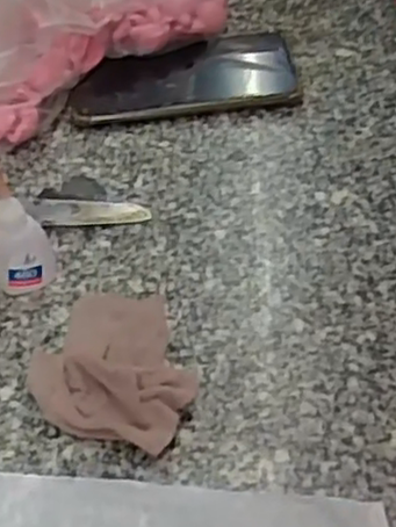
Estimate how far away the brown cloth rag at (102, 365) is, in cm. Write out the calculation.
Edge pixels: (27, 379), (198, 379)
Physical size: about 9.0 cm
Apparent size = 198 - 27 = 171 px
Focal length: about 800 px
Depth = focal length * physical size / apparent size = 800 * 9.0 / 171 = 42.1 cm
